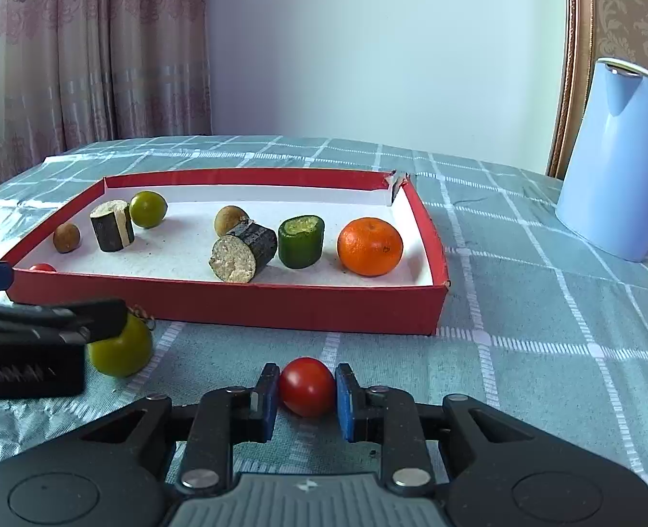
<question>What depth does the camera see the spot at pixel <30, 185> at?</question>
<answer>44.4 centimeters</answer>
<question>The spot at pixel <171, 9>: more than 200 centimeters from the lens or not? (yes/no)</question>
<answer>no</answer>
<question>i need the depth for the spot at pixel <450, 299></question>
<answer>23.4 centimeters</answer>
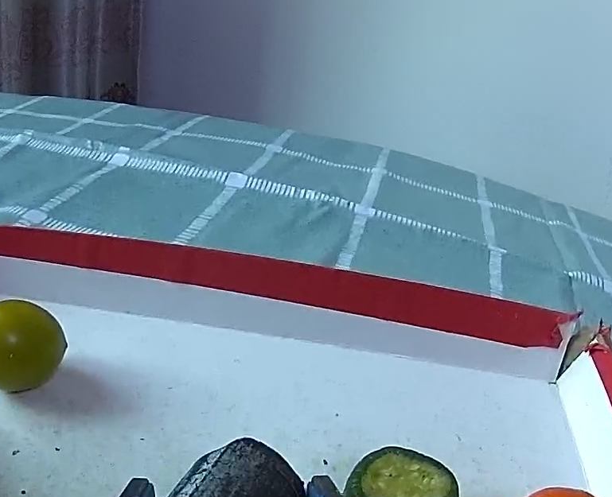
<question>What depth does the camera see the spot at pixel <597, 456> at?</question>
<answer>20.8 centimeters</answer>
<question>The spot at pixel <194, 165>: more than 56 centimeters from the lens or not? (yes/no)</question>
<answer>no</answer>
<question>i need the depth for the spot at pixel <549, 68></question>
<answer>89.9 centimeters</answer>
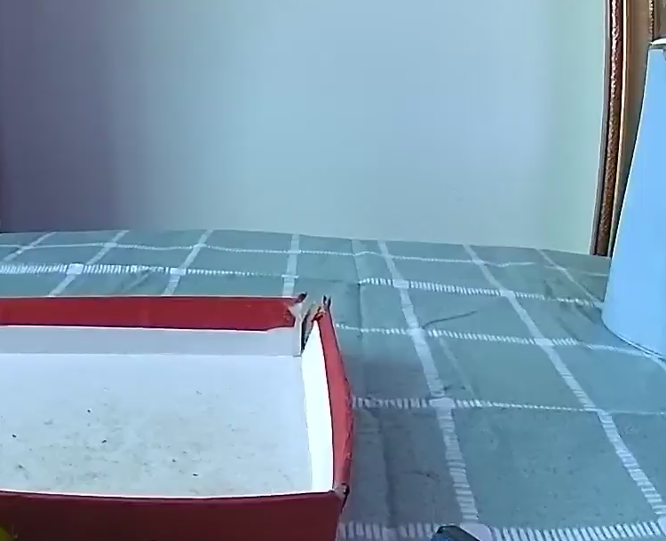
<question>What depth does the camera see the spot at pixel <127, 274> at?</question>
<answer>53.6 centimeters</answer>
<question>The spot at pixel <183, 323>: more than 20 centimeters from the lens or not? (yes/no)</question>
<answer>yes</answer>
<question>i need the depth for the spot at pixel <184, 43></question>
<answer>117.3 centimeters</answer>
